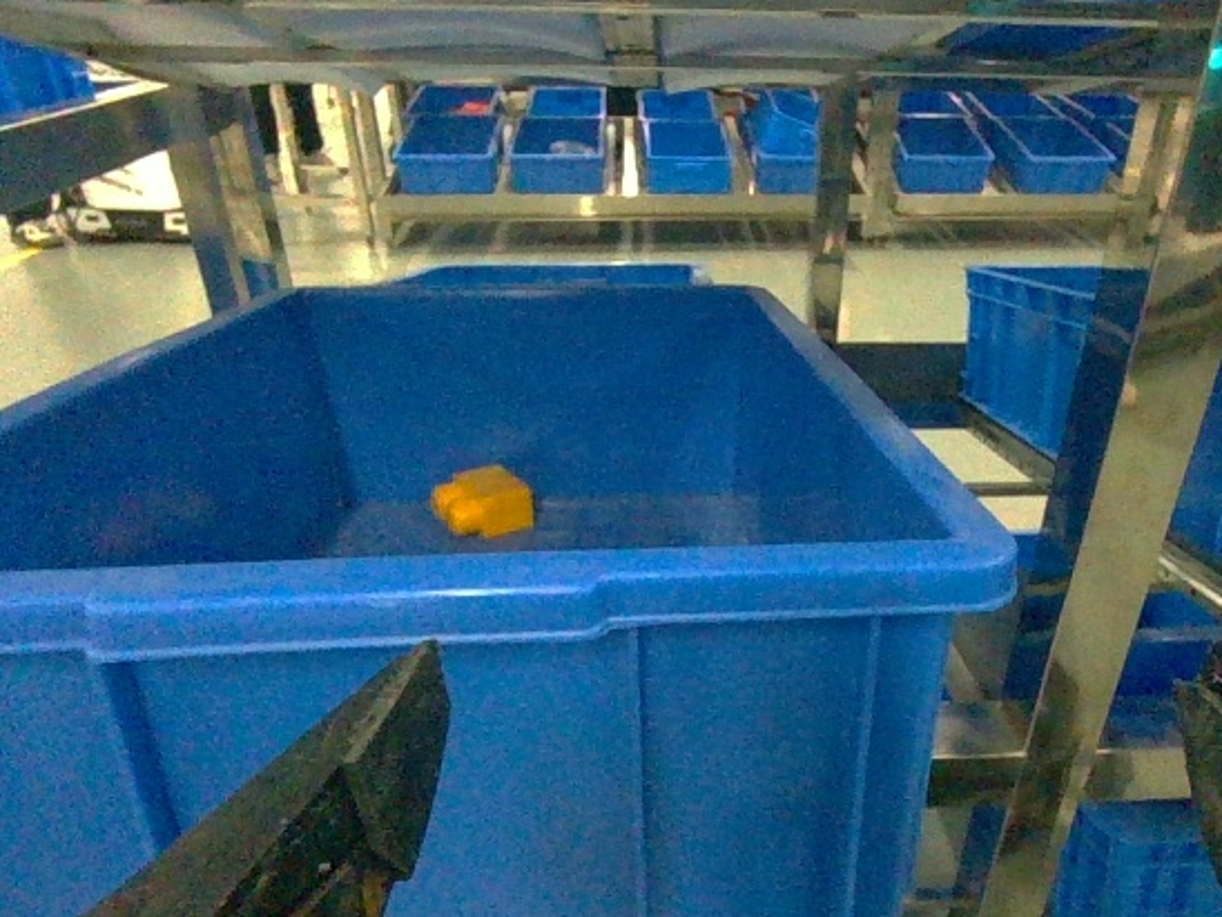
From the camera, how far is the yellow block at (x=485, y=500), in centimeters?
63
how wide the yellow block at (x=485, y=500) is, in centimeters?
7
